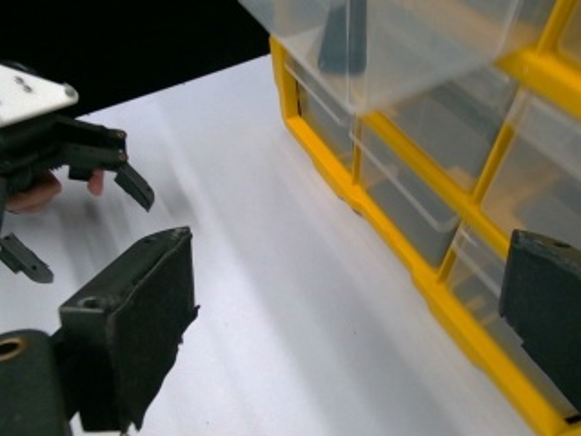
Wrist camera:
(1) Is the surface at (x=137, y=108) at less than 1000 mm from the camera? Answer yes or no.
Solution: yes
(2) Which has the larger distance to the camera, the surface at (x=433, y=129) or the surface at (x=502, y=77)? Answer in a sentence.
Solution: That's the surface at (x=433, y=129).
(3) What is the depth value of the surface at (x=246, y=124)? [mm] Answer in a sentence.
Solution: I'd say 482 mm.
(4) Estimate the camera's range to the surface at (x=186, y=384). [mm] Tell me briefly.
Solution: 300 mm.
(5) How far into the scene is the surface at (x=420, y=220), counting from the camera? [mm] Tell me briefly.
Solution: Around 298 mm.
